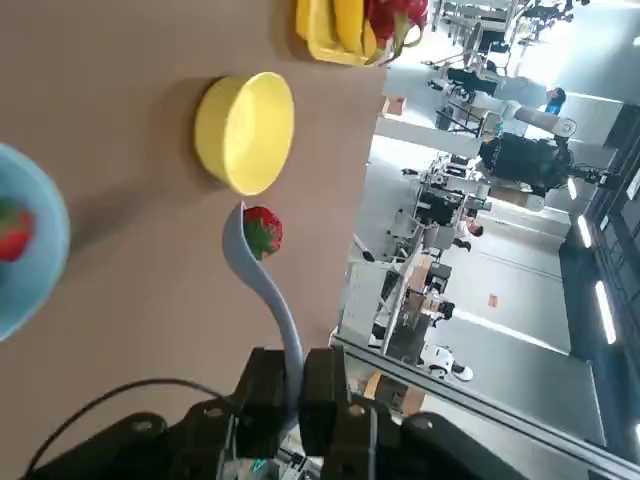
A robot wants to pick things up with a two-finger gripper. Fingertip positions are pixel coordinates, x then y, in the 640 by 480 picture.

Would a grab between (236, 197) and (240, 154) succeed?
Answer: Yes

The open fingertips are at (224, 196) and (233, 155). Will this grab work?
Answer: Yes

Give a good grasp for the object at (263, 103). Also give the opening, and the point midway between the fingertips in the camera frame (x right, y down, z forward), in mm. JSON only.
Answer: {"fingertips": [[244, 117], [247, 47]], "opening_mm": 64, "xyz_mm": [-75, -156, 374]}

